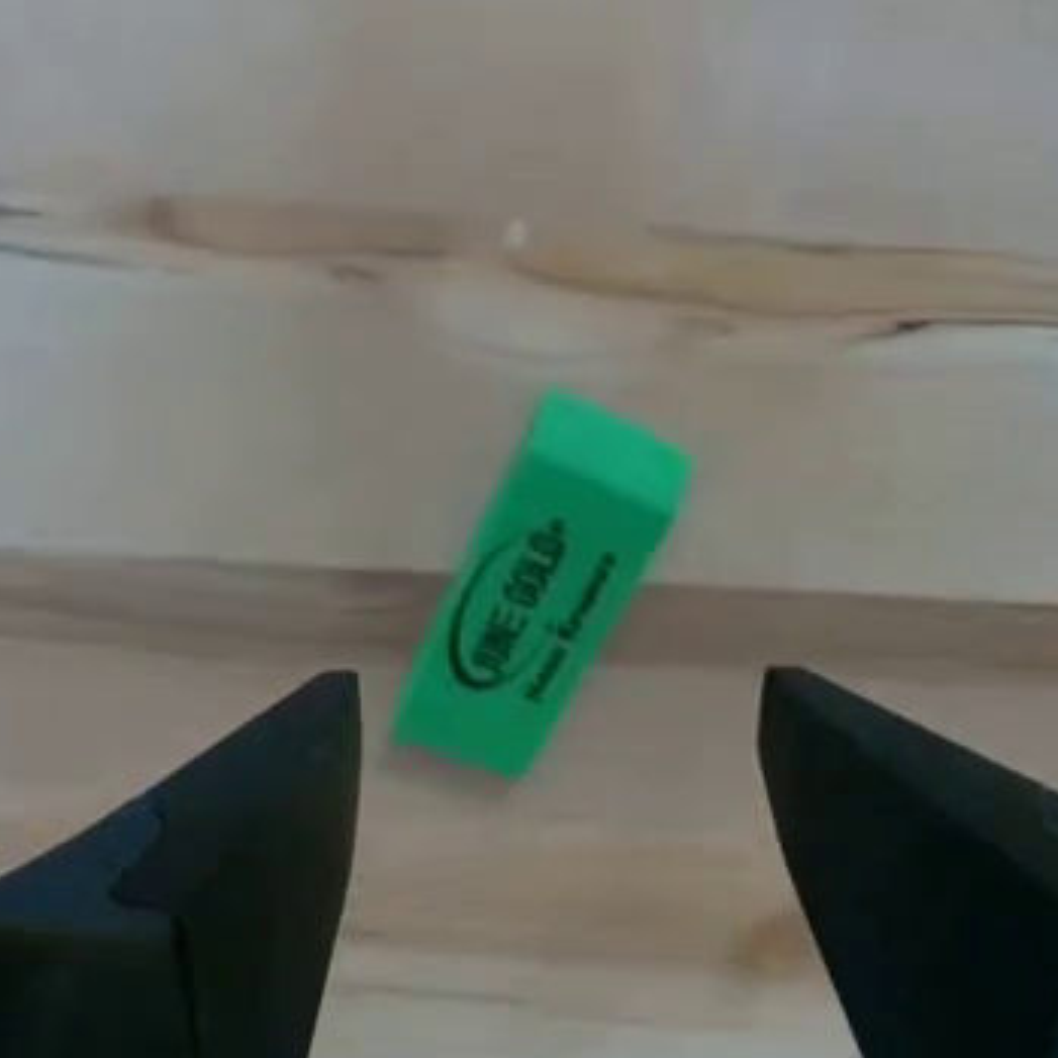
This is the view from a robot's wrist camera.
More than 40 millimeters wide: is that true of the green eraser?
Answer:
No.
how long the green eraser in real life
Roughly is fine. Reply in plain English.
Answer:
around 50 millimeters
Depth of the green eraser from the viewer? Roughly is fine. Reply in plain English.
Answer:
I'd estimate 116 millimeters.
